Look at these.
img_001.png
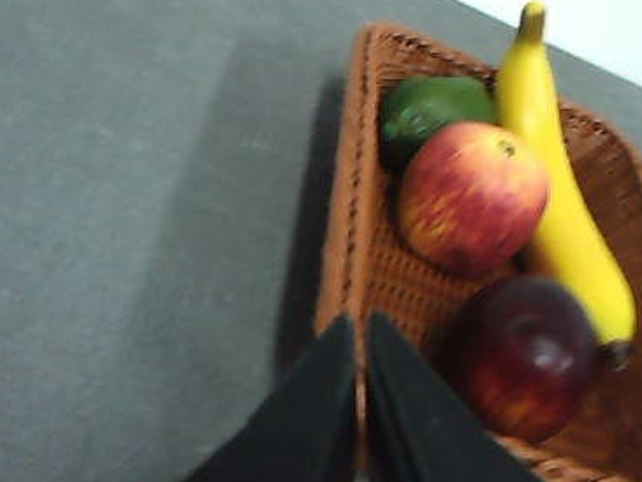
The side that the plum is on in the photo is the right.
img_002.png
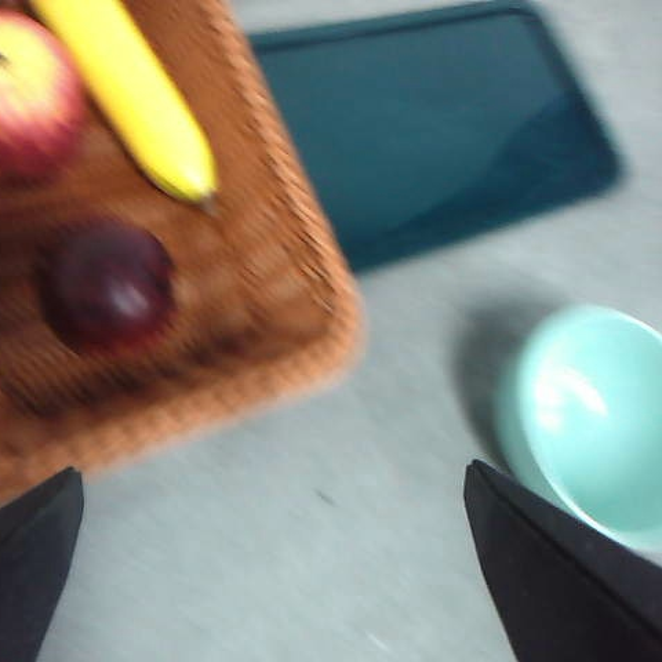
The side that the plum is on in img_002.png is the left.
